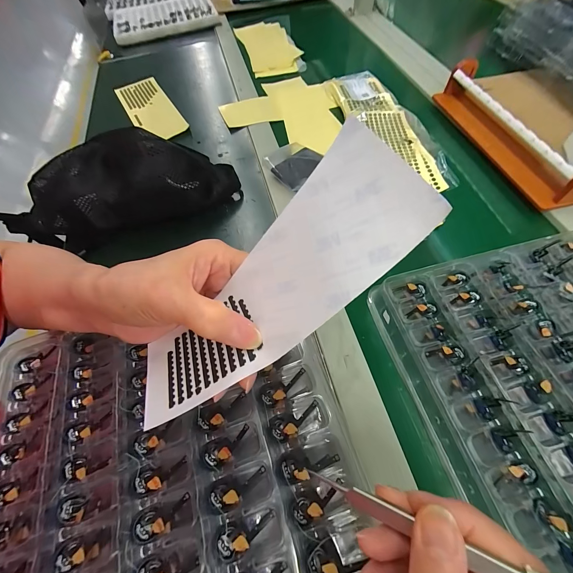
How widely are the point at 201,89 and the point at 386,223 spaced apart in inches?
25.49

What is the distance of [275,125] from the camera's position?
1.663ft

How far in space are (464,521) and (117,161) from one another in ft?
1.48

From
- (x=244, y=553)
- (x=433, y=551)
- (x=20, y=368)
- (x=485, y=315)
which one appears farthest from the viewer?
(x=485, y=315)

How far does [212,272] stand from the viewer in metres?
0.17

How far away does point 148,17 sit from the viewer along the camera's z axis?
70.0cm

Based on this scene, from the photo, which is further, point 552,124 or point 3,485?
point 552,124

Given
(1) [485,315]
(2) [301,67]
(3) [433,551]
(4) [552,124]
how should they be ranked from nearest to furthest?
(3) [433,551] < (1) [485,315] < (4) [552,124] < (2) [301,67]

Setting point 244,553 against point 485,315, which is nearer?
point 244,553

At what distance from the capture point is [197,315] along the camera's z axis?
0.466ft

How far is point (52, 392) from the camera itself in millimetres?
225

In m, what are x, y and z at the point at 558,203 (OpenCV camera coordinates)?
(0.348, -0.106, 0.359)

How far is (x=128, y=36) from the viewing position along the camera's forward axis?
28.08 inches

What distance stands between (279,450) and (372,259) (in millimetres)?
150

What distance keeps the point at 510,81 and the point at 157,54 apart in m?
0.82

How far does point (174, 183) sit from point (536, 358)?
42.6 centimetres

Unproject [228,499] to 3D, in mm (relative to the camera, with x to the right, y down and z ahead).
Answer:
(-37, 138, 179)

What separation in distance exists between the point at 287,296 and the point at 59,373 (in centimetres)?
21.9

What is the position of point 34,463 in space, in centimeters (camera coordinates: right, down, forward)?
(-18.2, 12.8, 19.8)

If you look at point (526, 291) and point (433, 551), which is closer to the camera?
point (433, 551)

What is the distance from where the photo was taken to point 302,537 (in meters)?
0.17

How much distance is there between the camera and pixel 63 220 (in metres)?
0.37

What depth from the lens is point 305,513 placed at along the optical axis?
177 mm
